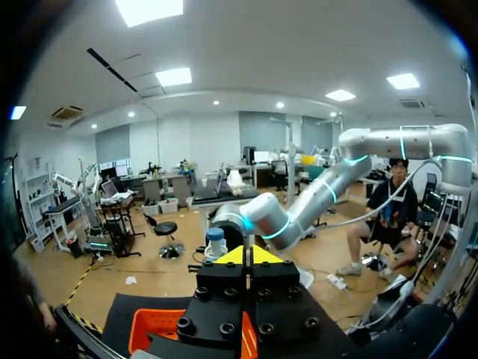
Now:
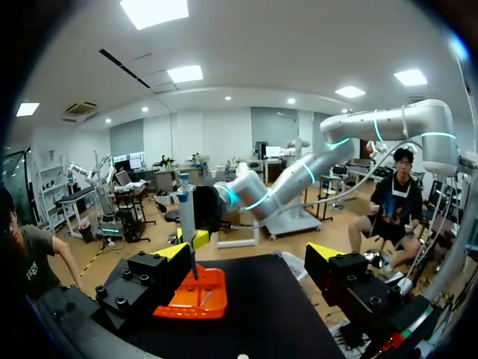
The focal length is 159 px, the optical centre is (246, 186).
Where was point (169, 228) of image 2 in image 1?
[159, 241]
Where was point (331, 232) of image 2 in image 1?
[327, 238]
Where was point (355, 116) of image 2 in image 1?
[378, 132]
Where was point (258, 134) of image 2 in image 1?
[245, 139]
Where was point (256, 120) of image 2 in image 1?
[244, 125]
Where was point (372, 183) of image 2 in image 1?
[361, 185]
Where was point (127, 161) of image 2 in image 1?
[113, 168]
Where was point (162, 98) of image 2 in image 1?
[149, 102]
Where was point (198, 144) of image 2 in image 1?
[185, 150]
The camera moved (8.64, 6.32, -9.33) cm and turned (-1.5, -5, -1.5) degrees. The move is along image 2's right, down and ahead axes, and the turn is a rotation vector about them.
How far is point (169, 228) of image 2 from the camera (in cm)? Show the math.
Same point in image 1: (159, 241)
Lens distortion: too large to triangulate
Estimated depth ≈ 228.3 cm
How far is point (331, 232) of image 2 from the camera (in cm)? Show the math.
Same point in image 1: (327, 238)
Lens distortion: too large to triangulate
Estimated depth ≈ 199.7 cm
